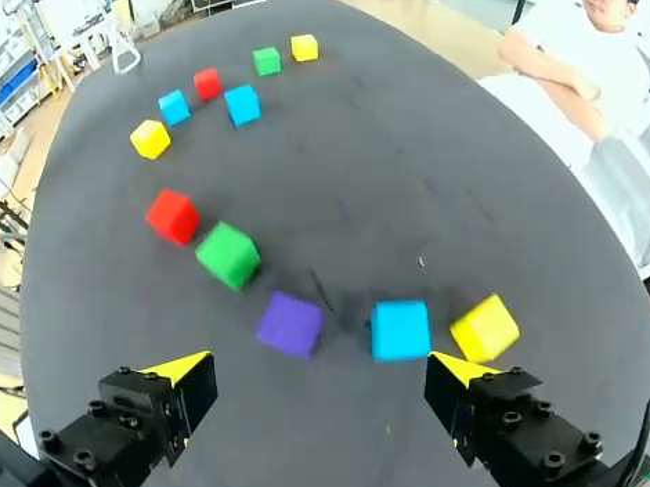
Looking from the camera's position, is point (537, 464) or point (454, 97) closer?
point (537, 464)

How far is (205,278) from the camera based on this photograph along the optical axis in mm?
209

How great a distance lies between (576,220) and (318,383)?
0.304 metres

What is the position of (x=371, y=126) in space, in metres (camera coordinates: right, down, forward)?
(0.048, -0.122, 0.285)

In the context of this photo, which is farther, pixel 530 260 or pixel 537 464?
pixel 530 260

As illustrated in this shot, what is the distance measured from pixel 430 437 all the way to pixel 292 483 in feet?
0.311

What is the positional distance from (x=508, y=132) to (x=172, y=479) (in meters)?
0.478

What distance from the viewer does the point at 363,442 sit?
152 mm

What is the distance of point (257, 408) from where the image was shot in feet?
0.540

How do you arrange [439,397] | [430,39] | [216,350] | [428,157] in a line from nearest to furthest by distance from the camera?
[439,397], [216,350], [428,157], [430,39]

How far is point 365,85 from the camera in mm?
326

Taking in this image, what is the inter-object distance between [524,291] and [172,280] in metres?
0.285

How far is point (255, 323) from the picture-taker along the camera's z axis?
19.3 cm

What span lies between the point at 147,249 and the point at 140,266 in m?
0.016

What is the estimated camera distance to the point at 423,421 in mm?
156

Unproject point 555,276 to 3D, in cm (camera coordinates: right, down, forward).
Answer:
(20.6, 2.7, 20.1)

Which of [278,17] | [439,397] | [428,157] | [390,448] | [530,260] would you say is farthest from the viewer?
[278,17]

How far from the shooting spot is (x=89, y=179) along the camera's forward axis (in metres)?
0.275

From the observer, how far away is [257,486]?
0.450 feet

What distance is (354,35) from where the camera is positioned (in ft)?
1.353

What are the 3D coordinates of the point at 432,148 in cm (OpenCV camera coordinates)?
(10.7, -9.6, 27.0)

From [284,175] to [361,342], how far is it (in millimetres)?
157

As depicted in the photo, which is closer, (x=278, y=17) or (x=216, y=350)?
(x=216, y=350)
